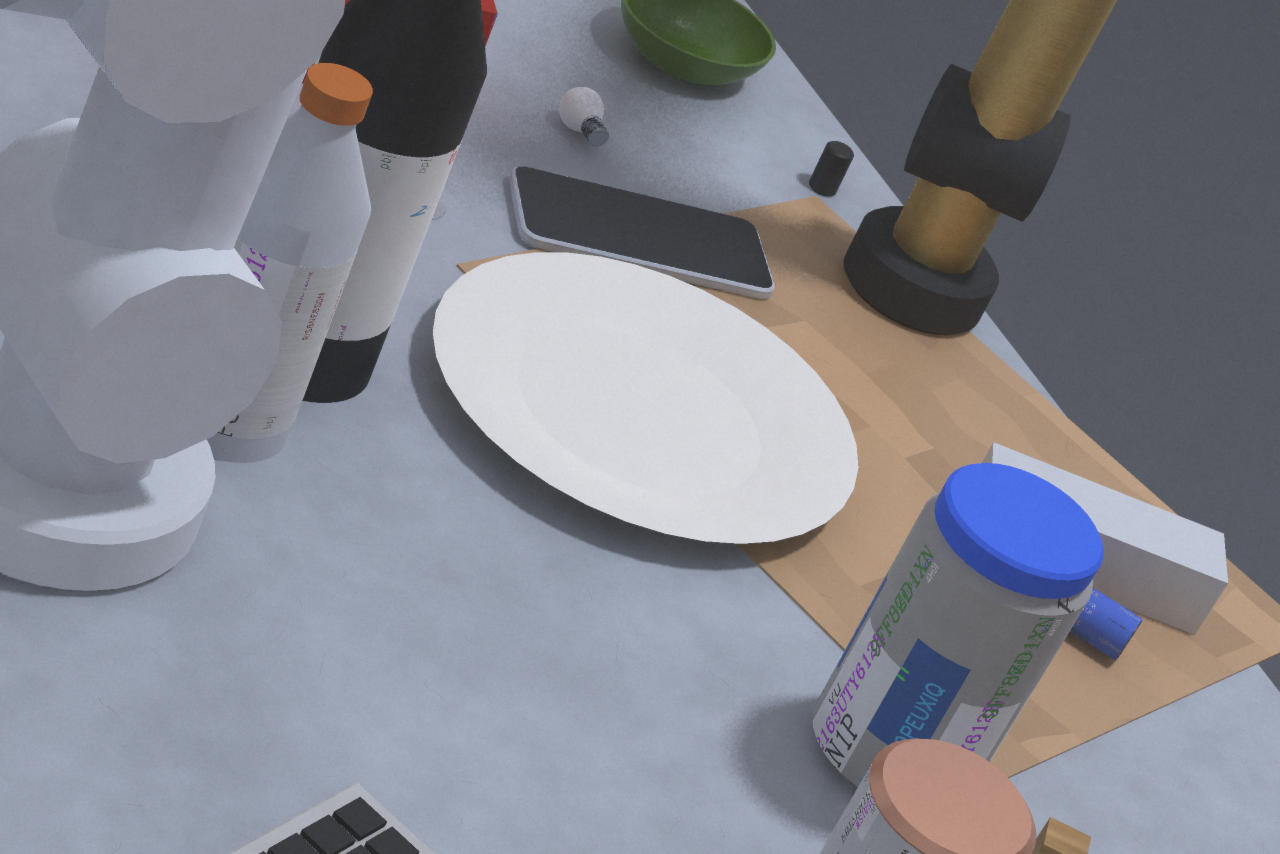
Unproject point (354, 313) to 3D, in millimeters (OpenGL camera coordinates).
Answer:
(-139, 55, -1302)

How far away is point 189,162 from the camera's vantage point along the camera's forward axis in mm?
1067

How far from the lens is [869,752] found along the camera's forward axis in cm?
122.8

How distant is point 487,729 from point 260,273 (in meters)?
0.229

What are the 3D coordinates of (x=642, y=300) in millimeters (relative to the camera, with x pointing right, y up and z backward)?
(1, 70, -1493)

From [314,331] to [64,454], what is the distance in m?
0.146

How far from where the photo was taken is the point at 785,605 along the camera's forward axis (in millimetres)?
1341

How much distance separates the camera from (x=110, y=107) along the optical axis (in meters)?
1.066

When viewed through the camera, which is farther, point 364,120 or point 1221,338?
point 1221,338

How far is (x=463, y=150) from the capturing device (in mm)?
1578

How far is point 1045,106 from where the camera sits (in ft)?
5.015

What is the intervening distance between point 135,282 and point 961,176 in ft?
2.038

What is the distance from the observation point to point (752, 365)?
1482mm

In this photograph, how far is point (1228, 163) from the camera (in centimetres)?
363.8

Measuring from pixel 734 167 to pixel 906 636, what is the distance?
552 mm

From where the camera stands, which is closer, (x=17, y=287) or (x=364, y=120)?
(x=17, y=287)

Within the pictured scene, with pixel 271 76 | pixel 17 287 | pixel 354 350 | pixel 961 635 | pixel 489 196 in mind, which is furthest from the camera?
pixel 489 196
